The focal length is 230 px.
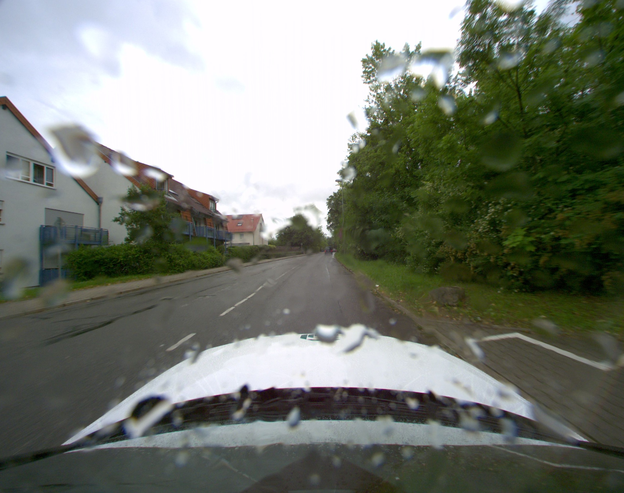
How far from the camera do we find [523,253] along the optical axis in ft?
16.0

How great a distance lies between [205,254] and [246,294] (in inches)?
559

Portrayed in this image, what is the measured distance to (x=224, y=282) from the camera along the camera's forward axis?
10999 millimetres

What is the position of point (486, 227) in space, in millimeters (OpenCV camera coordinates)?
(4213, -431, 5768)

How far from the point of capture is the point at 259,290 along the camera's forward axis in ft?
27.4

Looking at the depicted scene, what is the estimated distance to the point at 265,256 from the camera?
36.7 meters

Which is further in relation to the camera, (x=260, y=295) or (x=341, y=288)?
(x=341, y=288)

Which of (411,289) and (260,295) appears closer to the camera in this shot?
(411,289)

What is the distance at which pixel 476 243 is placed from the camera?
6.04 metres

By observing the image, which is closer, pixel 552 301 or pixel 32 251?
pixel 552 301

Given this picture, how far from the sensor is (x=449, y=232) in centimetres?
767

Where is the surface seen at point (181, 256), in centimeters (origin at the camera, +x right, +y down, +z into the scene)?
(-987, 79, 1704)

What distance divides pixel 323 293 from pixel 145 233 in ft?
46.0

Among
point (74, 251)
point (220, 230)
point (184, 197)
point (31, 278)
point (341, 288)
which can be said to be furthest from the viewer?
point (220, 230)

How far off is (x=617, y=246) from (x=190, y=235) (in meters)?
24.9

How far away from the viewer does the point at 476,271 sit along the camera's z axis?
6.50 m

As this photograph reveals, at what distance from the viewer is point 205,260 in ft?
64.3

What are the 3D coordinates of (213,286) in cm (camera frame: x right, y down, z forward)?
(-452, 178, 1022)

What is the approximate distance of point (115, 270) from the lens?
15581 millimetres

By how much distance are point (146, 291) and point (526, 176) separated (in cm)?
1366

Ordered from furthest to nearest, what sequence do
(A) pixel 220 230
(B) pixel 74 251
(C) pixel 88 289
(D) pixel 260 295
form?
(A) pixel 220 230, (B) pixel 74 251, (C) pixel 88 289, (D) pixel 260 295

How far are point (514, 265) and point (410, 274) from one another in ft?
13.0

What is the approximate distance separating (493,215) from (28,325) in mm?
11150
